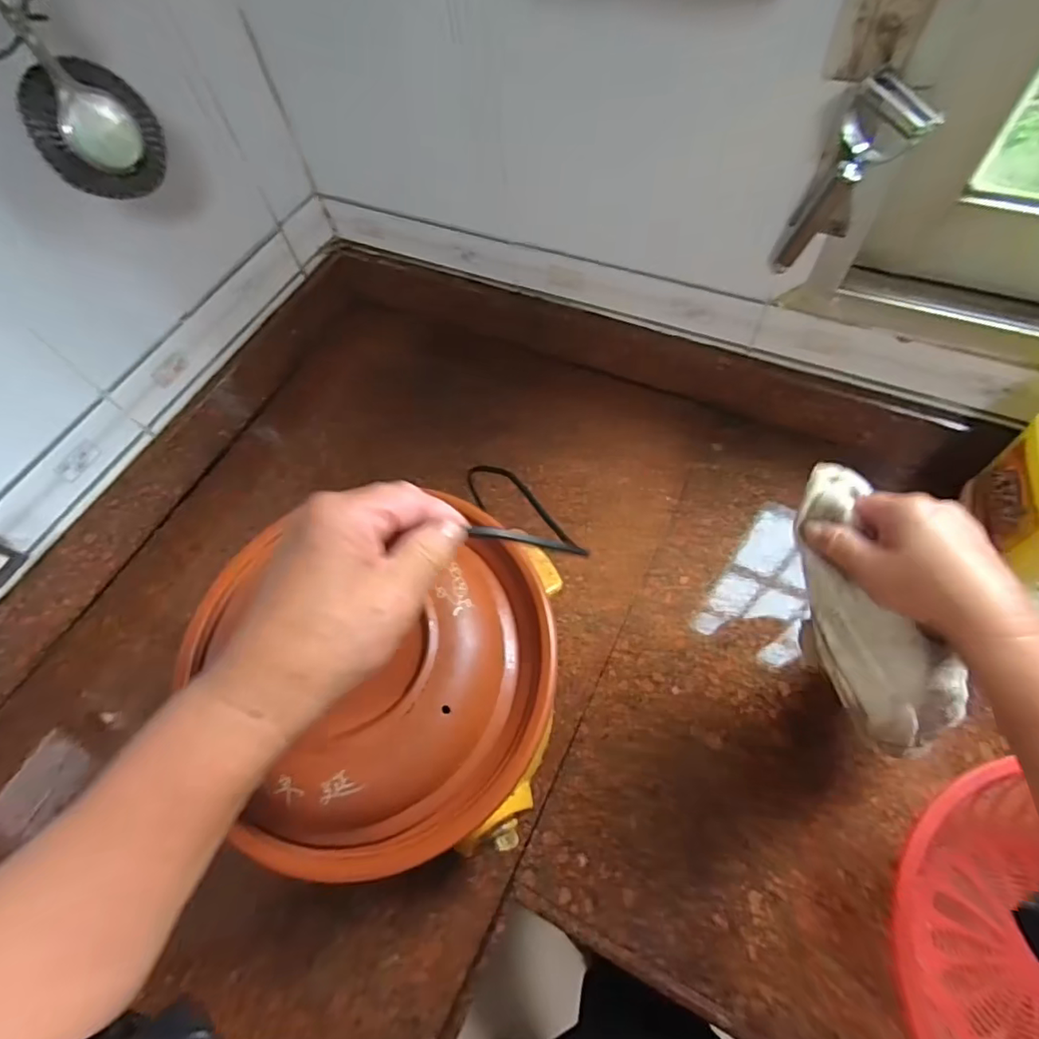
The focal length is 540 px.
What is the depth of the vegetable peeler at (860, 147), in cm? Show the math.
Edges: (768, 266), (934, 108)
Real size: about 18.3 cm
Apparent size = sqrt((934 - 768)^2 + (266 - 108)^2) = 229 px
Distance = focal length * real size / apparent size = 540 * 18.3 / 229 = 43.2 cm
